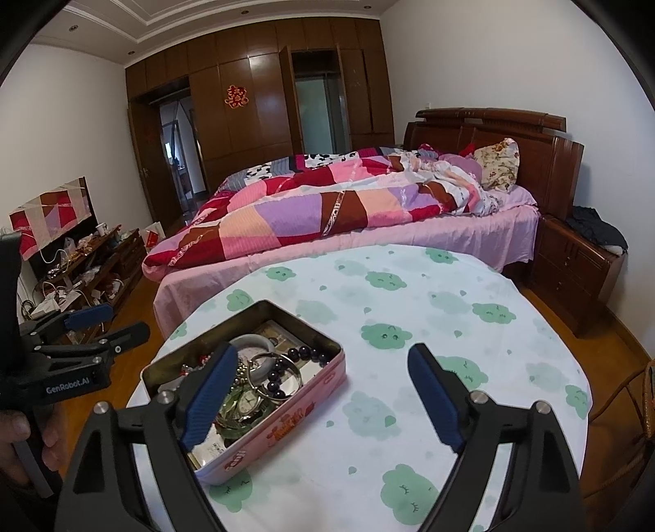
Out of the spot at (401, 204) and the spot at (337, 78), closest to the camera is the spot at (401, 204).
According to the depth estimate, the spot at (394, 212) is three feet from the camera.
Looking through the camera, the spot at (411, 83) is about seven feet away.
